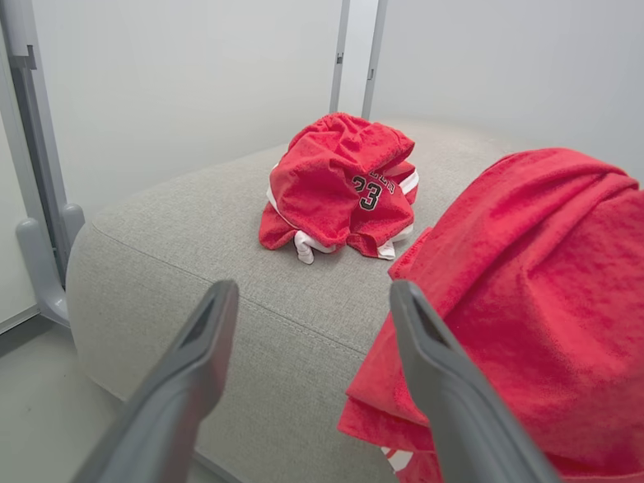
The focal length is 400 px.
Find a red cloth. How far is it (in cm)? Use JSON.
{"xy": [548, 260], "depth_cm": 16.3}
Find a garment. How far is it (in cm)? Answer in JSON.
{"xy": [344, 180], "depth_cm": 37.8}
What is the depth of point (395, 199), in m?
0.414
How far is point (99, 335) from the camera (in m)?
0.476
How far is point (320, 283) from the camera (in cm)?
37.1
